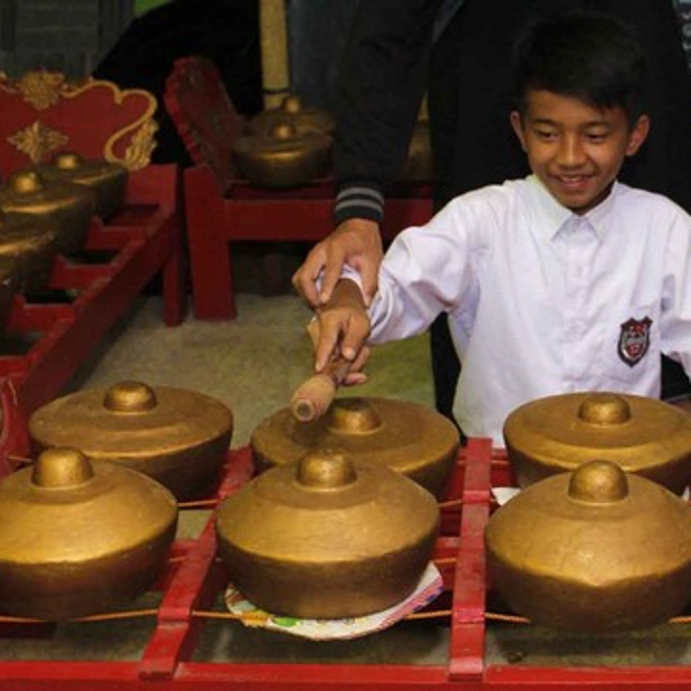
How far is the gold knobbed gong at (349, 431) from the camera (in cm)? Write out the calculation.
Edge pixels: (253, 431), (457, 461)
Physical size ≈ 27.0 cm
Apparent size = √((457 - 253)² + (461 - 431)²) = 206 px
Focal length ≈ 1810 px
Depth = focal length · physical size / apparent size = 1810 · 27.0 / 206 = 237.2 cm
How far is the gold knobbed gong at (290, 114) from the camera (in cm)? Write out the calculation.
Edge pixels: (249, 122), (333, 124)
Physical size ≈ 24.1 cm
Apparent size = √((333 - 249)² + (124 - 122)²) = 84 px
Depth = focal length · physical size / apparent size = 1810 · 24.1 / 84 = 519.3 cm
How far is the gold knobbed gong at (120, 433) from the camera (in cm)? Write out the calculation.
Edge pixels: (34, 411), (219, 474)
Physical size ≈ 25.9 cm
Apparent size = √((219 - 34)² + (474 - 411)²) = 195 px
Depth = focal length · physical size / apparent size = 1810 · 25.9 / 195 = 240.4 cm
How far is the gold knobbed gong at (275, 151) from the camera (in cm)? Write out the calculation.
Edge pixels: (232, 156), (331, 156)
Physical size ≈ 26.8 cm
Apparent size = 331 - 232 = 99 px
Depth = focal length · physical size / apparent size = 1810 · 26.8 / 99 = 490.0 cm
